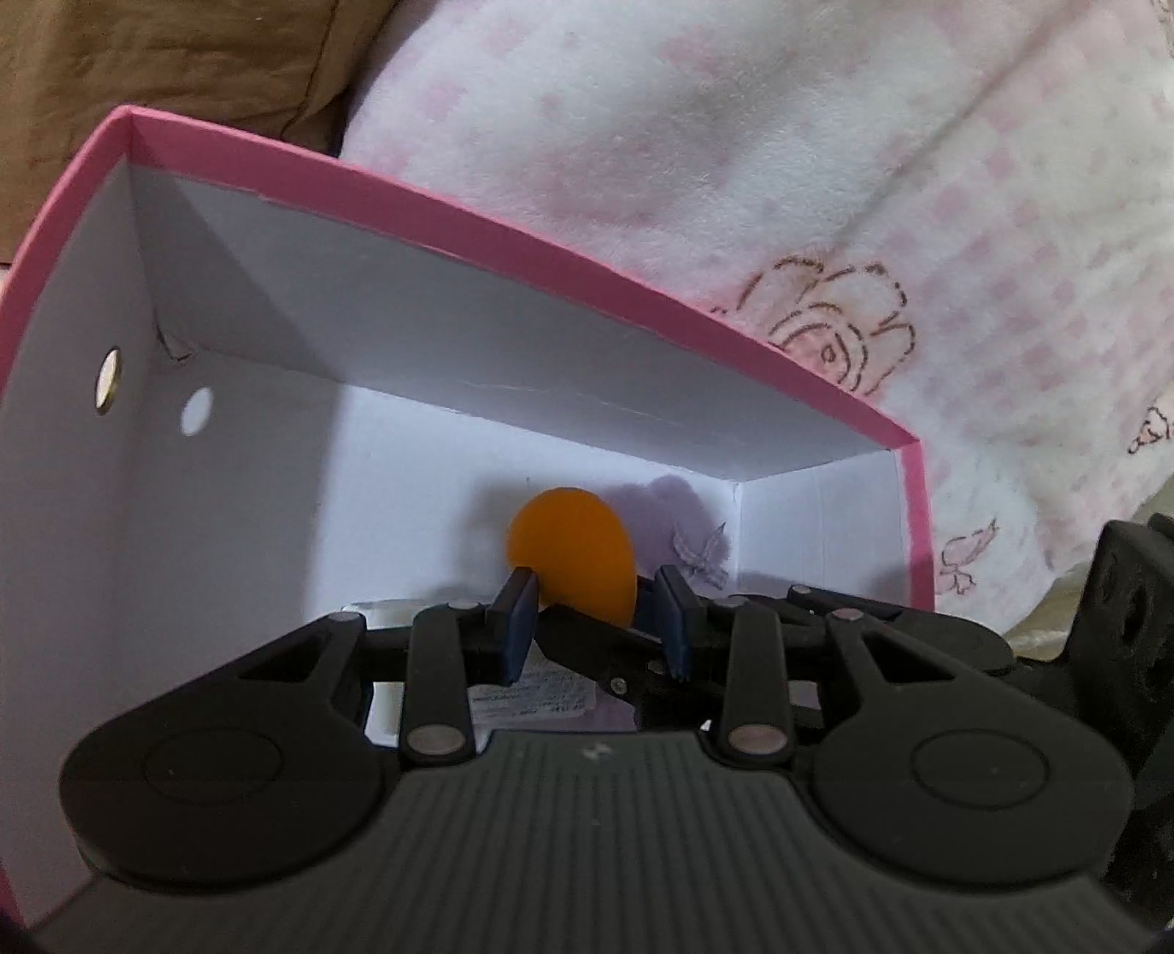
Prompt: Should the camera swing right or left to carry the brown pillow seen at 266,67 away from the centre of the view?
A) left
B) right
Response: B)

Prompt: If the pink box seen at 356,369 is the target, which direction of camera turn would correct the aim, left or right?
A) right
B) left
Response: B)

